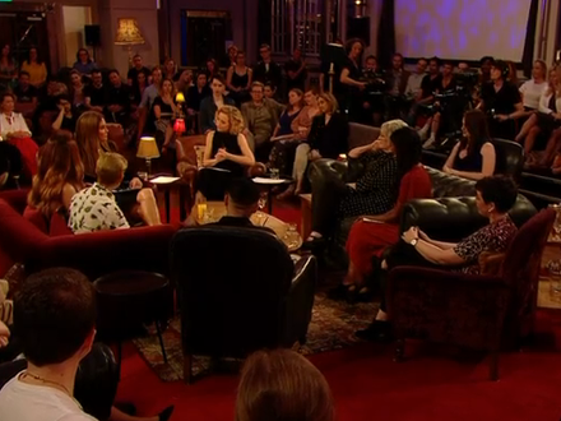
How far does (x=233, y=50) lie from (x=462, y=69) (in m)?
3.94

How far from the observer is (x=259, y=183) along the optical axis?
17.8ft

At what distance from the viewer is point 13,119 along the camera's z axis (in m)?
7.36

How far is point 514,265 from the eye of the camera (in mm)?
3364

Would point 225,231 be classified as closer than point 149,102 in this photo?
Yes

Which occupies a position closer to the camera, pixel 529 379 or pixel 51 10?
pixel 529 379

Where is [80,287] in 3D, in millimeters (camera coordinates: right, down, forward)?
(-495, 191, 1636)

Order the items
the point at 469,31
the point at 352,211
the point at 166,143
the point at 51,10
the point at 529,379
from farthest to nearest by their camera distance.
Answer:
the point at 51,10
the point at 469,31
the point at 166,143
the point at 352,211
the point at 529,379

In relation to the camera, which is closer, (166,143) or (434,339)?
(434,339)

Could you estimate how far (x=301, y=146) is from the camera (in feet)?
23.9

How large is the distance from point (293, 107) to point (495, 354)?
5.04m

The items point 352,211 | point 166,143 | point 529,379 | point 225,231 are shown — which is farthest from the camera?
point 166,143

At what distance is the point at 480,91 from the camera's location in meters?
8.24

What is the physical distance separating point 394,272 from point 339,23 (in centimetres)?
962

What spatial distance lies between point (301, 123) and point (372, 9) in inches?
200

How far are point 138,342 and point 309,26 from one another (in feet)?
34.8

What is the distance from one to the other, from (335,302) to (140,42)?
8.19m

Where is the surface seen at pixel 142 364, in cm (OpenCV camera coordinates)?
(-76, 84, 363)

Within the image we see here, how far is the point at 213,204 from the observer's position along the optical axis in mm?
5794

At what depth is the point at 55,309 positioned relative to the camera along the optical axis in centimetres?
155

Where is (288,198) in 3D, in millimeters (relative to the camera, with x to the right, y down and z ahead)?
(87, -132, 7377)

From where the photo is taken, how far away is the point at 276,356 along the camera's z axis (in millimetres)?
1225

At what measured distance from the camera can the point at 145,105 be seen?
918 centimetres
